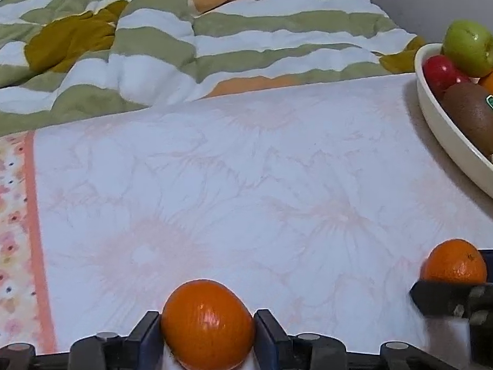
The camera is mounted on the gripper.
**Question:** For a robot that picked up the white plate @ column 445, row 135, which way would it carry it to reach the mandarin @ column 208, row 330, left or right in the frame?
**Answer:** left

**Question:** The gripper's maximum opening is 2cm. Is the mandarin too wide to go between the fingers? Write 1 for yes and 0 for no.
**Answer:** 1

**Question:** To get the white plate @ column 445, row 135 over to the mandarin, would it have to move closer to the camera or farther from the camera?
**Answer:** closer

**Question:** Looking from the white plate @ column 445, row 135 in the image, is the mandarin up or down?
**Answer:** down

